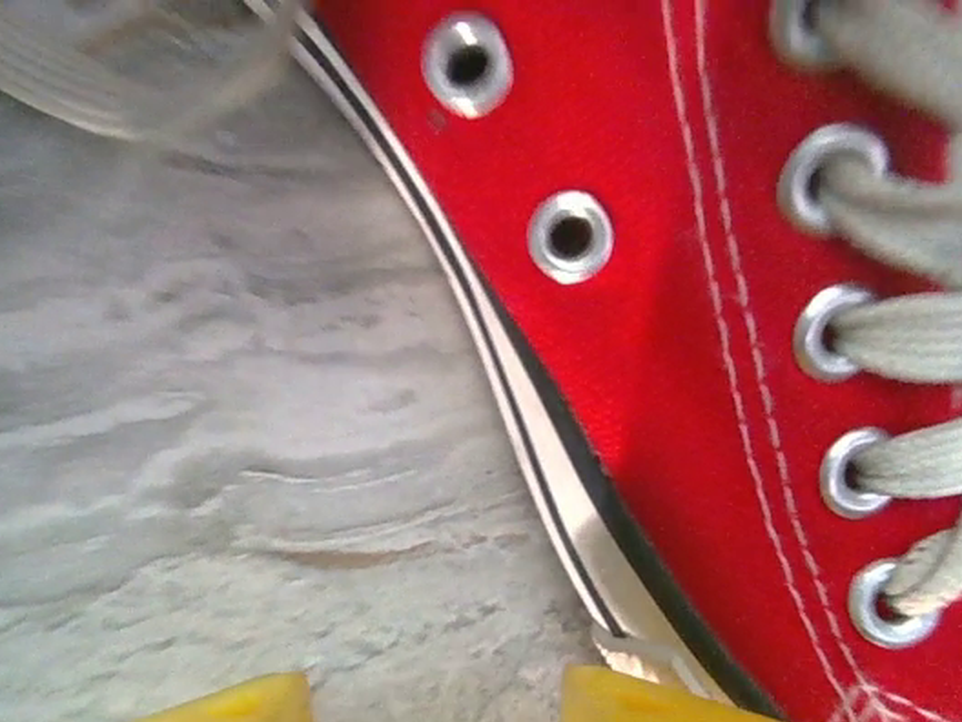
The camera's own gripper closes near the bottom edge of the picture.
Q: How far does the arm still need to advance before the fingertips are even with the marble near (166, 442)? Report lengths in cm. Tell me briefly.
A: 1.8 cm in the pointing direction.
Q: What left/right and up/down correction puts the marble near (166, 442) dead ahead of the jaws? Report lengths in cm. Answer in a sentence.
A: Move the gripper 3.6 cm to the left and 2.9 cm up.
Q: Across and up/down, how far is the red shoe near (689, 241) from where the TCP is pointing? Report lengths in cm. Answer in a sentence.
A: The offset is 2.5 cm to the right and 5.9 cm up.
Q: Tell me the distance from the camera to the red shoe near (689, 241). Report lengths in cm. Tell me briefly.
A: Its depth is about 6.9 cm.
